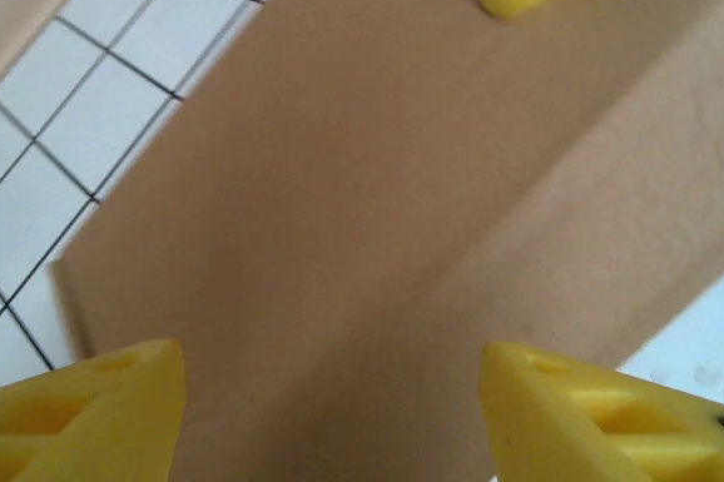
Query: Determine whether the gripper is lined up with the cardboard at 405,178 to a tolerance of 0.43 inches.
Result: no
Query: After going 2 inches forward, am I still short of the cardboard at 405,178?
Result: yes
